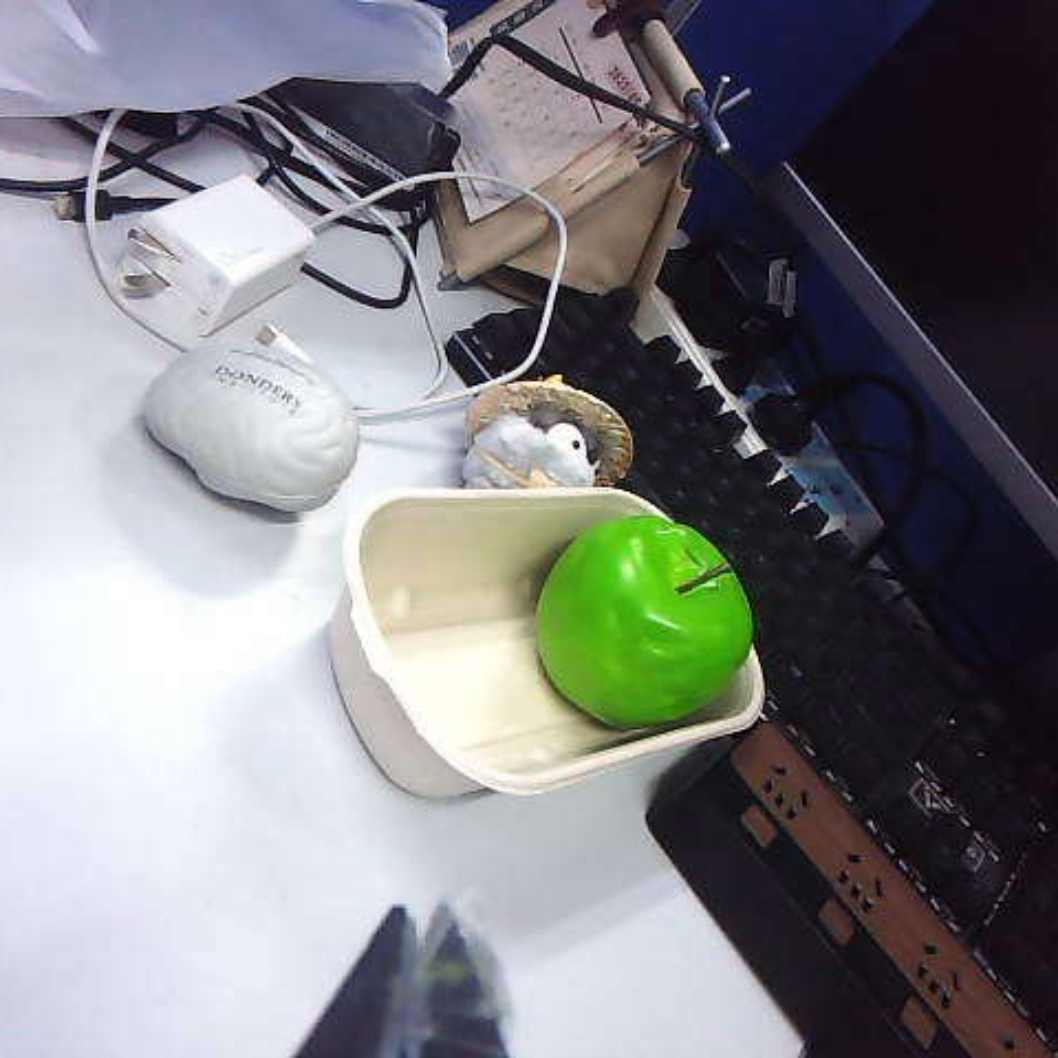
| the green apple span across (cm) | 8 |
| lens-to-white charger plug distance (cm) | 40 |
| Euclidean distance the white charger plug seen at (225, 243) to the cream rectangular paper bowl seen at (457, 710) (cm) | 21 |
